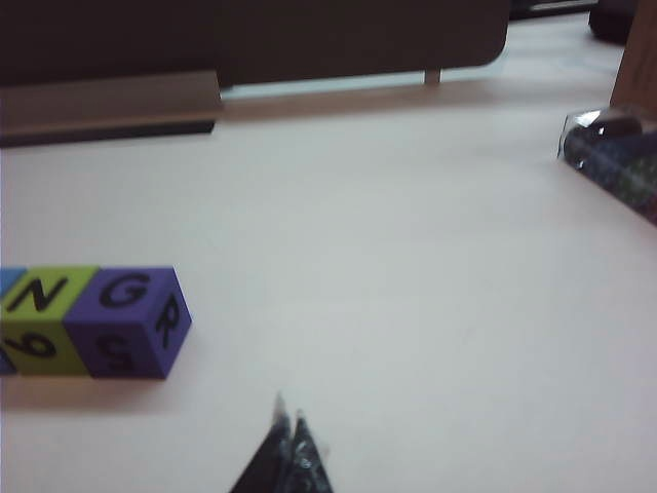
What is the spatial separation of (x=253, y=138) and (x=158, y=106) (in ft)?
0.622

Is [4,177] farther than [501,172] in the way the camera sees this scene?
Yes

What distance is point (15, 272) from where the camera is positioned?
0.315 metres

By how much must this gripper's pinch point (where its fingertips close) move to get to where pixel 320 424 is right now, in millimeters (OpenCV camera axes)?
(1, 64, 168)

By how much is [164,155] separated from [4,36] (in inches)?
13.14

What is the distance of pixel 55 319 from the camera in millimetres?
275

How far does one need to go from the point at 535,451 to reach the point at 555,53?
780 millimetres

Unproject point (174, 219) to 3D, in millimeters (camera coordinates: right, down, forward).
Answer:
(-157, -25, 457)

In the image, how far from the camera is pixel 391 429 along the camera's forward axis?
0.259m

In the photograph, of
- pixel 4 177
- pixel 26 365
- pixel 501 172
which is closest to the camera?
pixel 26 365

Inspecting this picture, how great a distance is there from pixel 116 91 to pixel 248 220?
0.390 m

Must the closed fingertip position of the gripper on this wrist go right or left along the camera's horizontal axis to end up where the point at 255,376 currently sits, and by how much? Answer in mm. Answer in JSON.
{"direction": "left", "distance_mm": 41}

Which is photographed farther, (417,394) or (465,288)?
(465,288)

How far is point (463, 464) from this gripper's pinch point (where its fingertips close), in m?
0.179

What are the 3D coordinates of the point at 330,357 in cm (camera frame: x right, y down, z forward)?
(-0.3, 7.3, 30.2)

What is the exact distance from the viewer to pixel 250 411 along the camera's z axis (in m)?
0.274

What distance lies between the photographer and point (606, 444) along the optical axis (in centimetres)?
24.3

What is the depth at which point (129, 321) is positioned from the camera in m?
0.270

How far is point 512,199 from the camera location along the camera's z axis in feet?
1.447

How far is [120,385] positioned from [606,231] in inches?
15.25

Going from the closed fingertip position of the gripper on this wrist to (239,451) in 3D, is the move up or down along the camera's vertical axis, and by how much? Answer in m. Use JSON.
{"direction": "down", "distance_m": 0.075}

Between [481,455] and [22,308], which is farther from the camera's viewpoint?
[22,308]

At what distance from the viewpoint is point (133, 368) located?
0.293 metres

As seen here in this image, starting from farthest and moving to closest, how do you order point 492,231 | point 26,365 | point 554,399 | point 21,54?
point 21,54 > point 492,231 > point 26,365 > point 554,399

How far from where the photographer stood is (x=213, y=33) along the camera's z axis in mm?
670

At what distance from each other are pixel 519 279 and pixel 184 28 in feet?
1.894

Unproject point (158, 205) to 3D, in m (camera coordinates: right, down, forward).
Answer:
(-0.180, -0.040, 0.480)
